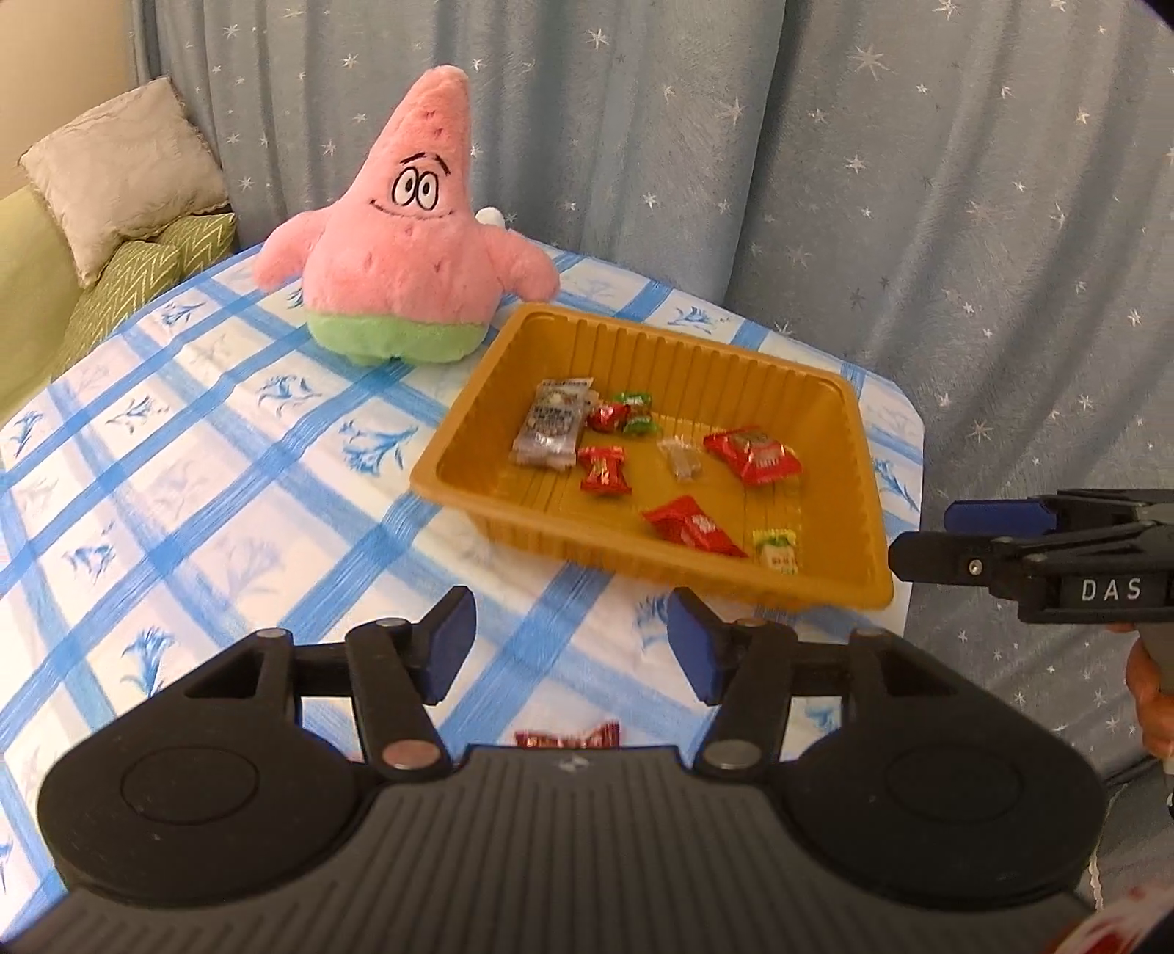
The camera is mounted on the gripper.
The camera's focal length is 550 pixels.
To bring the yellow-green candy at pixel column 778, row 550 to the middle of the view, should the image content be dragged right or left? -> left
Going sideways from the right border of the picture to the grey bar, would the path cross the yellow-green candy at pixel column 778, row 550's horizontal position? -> yes
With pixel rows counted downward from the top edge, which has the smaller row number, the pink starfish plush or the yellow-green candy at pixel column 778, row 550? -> the pink starfish plush
